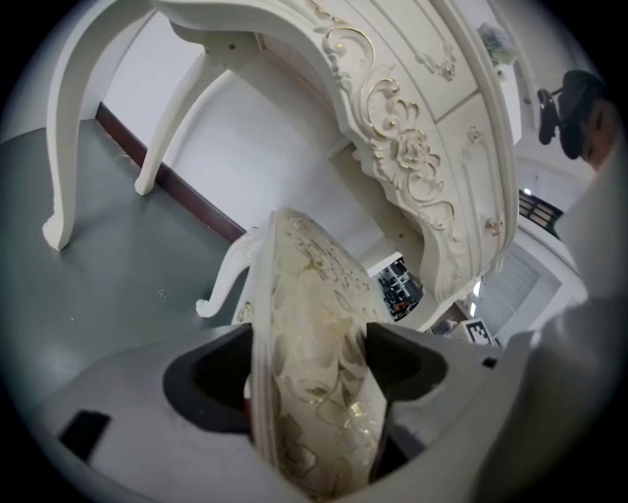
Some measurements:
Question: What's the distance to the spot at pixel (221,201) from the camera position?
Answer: 22.4 inches.

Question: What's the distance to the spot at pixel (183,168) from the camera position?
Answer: 18.2 inches.

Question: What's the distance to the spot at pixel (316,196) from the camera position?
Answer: 22.7 inches.

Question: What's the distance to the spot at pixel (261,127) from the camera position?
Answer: 16.2 inches.

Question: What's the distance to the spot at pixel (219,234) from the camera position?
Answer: 25.8 inches.

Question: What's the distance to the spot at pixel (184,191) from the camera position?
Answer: 20.6 inches.

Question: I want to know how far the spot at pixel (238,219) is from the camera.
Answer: 24.5 inches.

